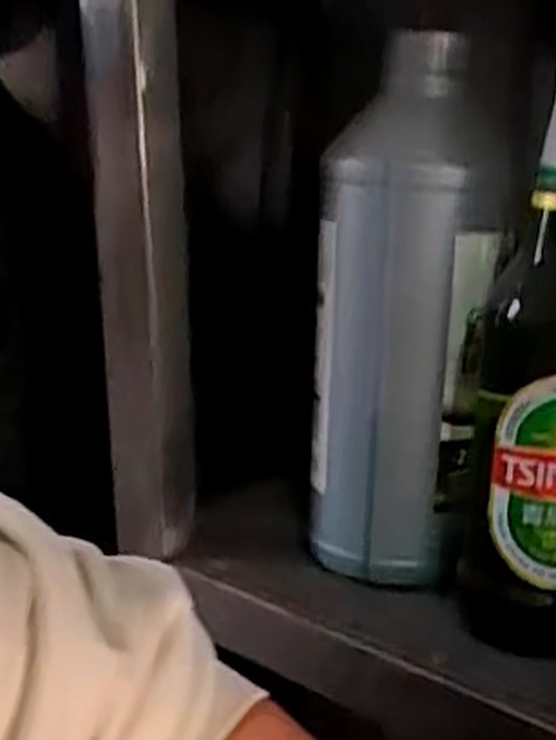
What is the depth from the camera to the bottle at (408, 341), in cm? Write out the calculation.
Edge pixels: (422, 30), (394, 587)
Real size across the line of sight: about 26.0 cm
Size in pixels = sqrt((422 - 394)^2 + (587 - 30)^2) = 558 px
Focal length: about 1020 px
Distance from the camera = focal length * real size / size in pixels = 1020 * 26.0 / 558 = 47.5 cm
